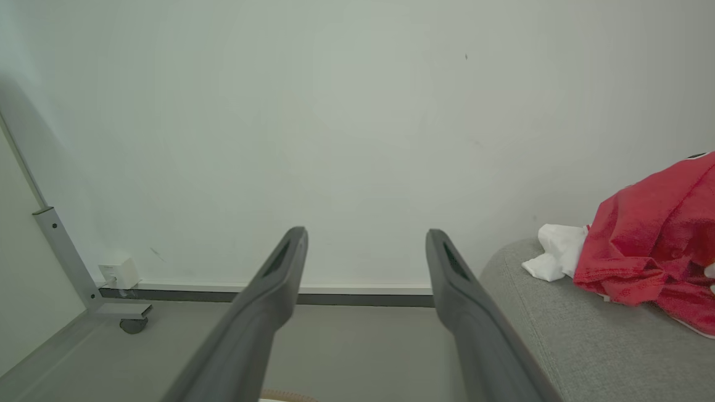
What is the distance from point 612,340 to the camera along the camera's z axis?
0.239 meters

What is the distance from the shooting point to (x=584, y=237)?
36.2 centimetres

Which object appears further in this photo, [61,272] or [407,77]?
[61,272]

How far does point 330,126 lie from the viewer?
2.159 feet

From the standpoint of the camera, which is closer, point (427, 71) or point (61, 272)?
point (427, 71)

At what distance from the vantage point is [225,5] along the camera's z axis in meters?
0.610

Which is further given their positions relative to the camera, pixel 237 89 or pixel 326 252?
pixel 326 252

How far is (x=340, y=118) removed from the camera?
64.8 centimetres

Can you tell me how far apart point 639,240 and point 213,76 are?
0.767 meters

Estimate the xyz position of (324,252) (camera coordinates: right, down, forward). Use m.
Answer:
(-0.087, 0.135, 0.787)

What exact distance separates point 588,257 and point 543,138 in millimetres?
360

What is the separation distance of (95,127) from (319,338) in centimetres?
78.5

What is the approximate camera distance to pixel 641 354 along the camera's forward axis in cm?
21.9

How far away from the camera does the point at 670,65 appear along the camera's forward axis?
1.601 ft

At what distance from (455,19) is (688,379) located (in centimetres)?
57.9

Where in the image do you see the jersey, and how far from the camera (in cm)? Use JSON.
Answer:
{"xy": [672, 243], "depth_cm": 24.0}

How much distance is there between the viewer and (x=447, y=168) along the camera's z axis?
2.103ft

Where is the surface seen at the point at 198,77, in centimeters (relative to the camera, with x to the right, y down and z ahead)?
(-34.8, -27.0, 67.7)
